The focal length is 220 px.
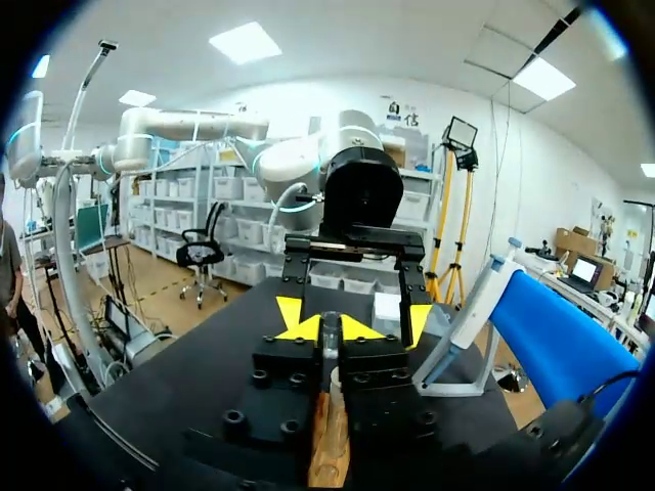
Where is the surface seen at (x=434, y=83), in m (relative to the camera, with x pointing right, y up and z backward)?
(1.231, 1.858, -1.874)

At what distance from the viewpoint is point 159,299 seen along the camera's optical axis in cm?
161.0

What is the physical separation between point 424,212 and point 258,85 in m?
2.686

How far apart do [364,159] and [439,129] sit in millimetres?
2463

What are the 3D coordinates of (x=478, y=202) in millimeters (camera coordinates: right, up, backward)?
(1647, 409, -1996)

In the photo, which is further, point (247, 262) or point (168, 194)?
point (168, 194)

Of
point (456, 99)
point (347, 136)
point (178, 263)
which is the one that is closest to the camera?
point (347, 136)

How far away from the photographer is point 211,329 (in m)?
0.418

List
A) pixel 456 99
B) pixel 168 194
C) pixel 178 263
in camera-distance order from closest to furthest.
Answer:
pixel 178 263, pixel 456 99, pixel 168 194

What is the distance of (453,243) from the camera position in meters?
2.089

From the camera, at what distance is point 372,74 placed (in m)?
2.001

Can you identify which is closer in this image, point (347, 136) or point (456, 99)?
point (347, 136)

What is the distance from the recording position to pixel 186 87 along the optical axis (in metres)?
2.113

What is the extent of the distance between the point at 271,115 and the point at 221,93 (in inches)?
45.39

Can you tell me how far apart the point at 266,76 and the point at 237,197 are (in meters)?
1.712

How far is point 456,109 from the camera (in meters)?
1.886

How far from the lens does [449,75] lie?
5.272ft

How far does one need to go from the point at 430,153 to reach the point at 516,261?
226.2cm

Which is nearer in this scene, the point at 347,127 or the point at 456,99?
the point at 347,127

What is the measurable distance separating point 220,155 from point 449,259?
282.0 centimetres

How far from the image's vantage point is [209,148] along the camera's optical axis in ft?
7.110

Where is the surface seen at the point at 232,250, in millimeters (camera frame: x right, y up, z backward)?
(-1193, -140, -2421)

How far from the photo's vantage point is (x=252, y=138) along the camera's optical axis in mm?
600
